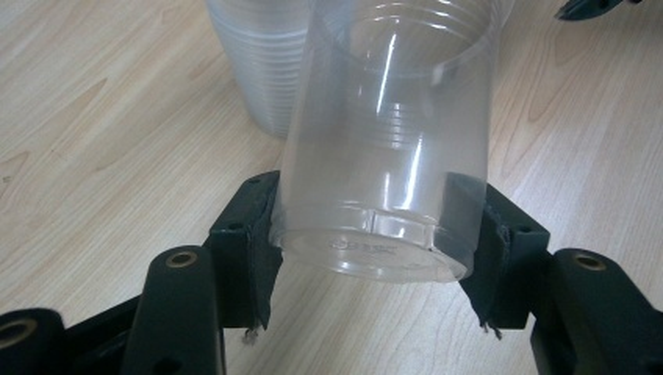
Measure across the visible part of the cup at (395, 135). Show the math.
Physical size ≈ 4.8 cm
Edges: (292, 124), (486, 145)
Apparent size = √((486 − 292)² + (145 − 124)²) = 195 px
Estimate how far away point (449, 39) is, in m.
0.079
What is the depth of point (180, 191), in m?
0.217
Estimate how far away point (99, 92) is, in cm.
24.5
